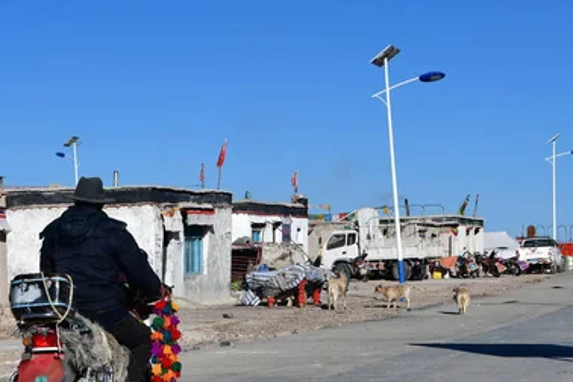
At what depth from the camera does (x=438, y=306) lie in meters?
34.1

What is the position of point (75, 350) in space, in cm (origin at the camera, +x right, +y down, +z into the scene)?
(-139, 105, 795)

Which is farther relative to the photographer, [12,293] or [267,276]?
[267,276]

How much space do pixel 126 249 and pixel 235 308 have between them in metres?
26.7

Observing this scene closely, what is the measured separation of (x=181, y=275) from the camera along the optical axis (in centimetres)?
3550

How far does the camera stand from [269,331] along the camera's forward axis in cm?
2539

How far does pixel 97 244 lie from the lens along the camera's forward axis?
8.48 meters

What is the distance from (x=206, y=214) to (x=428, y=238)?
85.5 feet

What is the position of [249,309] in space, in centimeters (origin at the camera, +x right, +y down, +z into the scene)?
(-104, 335, 3409)

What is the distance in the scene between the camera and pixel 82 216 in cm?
864

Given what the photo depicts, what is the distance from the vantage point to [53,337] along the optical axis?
7.81 metres

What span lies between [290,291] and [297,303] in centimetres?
44

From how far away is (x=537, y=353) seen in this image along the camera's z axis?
682 inches

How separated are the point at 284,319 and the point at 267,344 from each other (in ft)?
27.0

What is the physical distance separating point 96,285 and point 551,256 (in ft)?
197

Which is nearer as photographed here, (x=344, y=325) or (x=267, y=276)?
(x=344, y=325)

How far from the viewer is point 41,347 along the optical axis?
7.79m

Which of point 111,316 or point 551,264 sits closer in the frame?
point 111,316

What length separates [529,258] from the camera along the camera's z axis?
2596 inches

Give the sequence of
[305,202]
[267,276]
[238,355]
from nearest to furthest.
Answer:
[238,355], [267,276], [305,202]

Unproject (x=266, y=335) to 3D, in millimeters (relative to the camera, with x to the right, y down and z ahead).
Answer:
(-405, 2866, 23984)

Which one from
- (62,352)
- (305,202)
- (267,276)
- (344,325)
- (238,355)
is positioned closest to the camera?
(62,352)

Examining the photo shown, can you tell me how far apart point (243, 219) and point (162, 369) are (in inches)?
1639
